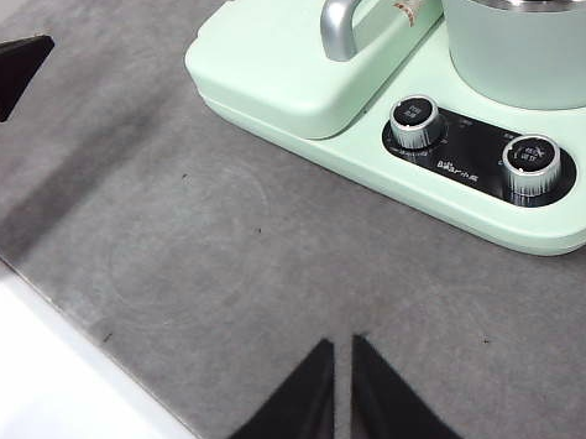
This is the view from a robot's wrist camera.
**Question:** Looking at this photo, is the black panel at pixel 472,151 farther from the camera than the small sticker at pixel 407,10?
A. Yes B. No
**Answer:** B. No

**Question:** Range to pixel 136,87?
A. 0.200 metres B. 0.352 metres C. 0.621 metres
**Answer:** C. 0.621 metres

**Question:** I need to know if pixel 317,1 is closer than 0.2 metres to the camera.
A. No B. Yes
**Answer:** A. No

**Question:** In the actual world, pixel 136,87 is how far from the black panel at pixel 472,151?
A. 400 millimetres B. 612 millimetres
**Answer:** A. 400 millimetres

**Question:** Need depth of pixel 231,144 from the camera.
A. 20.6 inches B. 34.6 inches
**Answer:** A. 20.6 inches

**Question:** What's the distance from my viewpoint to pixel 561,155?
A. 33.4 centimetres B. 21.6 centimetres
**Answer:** A. 33.4 centimetres

